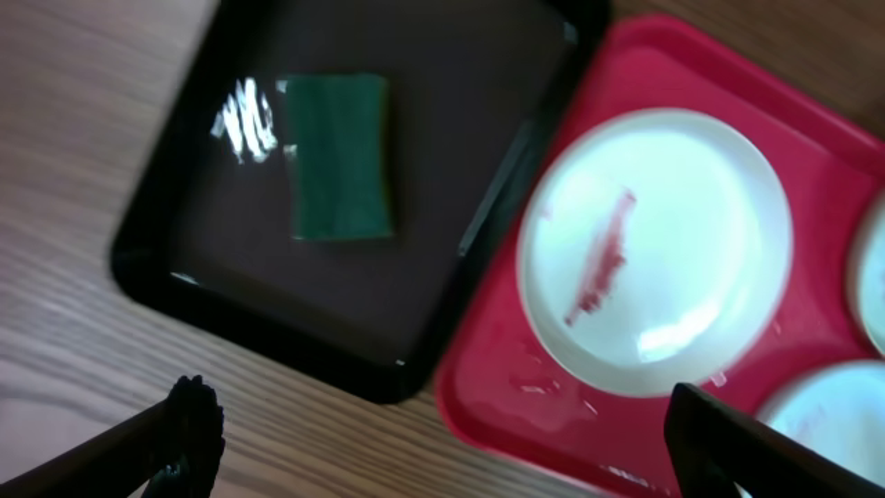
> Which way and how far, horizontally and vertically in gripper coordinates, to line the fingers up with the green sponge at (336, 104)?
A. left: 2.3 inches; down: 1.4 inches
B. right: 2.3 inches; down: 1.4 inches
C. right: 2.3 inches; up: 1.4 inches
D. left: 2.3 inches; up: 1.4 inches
D
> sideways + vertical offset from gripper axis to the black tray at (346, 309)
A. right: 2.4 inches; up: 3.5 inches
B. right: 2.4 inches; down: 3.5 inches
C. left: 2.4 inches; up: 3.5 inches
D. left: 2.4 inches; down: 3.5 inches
D
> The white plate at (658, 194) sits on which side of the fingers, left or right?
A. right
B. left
A
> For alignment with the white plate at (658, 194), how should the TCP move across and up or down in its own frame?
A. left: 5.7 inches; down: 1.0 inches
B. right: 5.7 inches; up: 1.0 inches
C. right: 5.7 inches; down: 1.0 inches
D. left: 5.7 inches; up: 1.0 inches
C
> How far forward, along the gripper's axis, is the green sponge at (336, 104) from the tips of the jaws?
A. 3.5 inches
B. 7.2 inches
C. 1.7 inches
B
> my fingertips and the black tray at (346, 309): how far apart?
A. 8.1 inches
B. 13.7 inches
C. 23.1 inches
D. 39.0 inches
A
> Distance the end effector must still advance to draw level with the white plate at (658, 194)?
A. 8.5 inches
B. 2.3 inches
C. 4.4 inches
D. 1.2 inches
A
